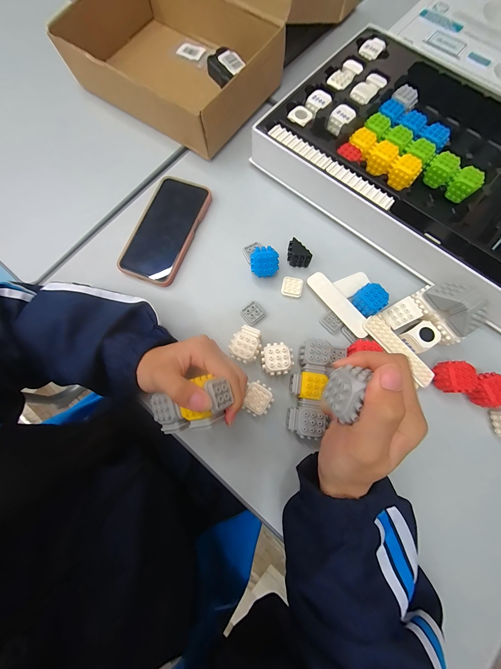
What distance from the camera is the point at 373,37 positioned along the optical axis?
0.388 meters

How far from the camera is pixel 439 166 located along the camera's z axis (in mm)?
340

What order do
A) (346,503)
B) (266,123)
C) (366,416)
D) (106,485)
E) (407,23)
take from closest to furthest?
(366,416) → (346,503) → (106,485) → (266,123) → (407,23)

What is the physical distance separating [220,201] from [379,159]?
236mm

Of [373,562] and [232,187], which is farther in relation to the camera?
[232,187]

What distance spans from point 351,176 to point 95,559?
0.491 meters

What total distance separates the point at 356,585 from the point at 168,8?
84.1 cm

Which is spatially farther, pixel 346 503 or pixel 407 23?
pixel 407 23

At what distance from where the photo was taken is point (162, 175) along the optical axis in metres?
0.394

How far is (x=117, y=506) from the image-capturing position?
0.764ft

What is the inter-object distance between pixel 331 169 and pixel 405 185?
0.115 meters

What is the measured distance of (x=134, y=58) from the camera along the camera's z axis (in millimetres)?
462

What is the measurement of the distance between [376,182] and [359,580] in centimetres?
42.6

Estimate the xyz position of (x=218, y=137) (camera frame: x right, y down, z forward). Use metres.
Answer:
(-0.049, -0.306, 0.384)

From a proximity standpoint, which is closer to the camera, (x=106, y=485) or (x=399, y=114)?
(x=106, y=485)

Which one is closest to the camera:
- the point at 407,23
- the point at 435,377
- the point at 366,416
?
the point at 366,416

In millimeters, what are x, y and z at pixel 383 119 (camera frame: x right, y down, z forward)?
(193, -312, 358)

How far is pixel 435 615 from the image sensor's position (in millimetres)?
235

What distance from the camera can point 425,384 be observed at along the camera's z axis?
29.6cm

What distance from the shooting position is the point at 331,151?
0.338 m

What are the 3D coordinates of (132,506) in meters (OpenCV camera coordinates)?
(-0.113, 0.166, 0.235)

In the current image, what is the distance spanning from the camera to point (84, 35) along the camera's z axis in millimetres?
436

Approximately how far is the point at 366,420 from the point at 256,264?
23.2 centimetres
